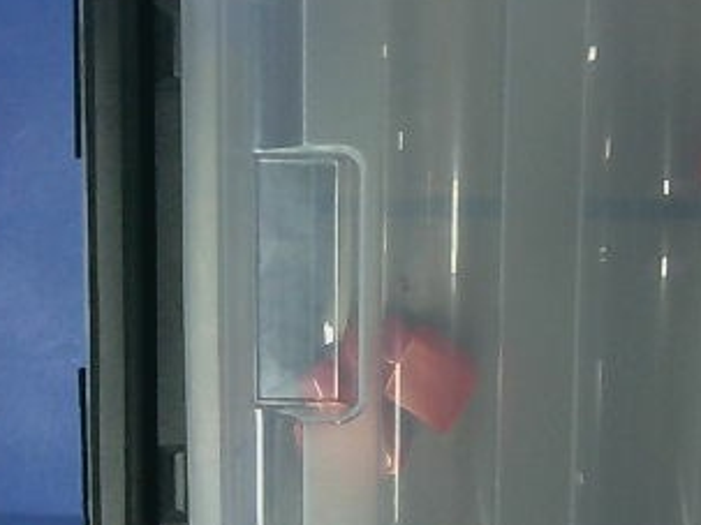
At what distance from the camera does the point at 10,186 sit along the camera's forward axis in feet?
1.678

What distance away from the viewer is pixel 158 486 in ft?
1.125

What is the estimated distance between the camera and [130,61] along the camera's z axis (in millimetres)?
321

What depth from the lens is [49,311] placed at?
519mm

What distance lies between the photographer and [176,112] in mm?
328

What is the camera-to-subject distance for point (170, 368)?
0.338 m

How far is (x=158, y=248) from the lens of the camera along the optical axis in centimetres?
33.2

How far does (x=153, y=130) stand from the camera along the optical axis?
328 mm

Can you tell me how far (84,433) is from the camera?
13.79 inches
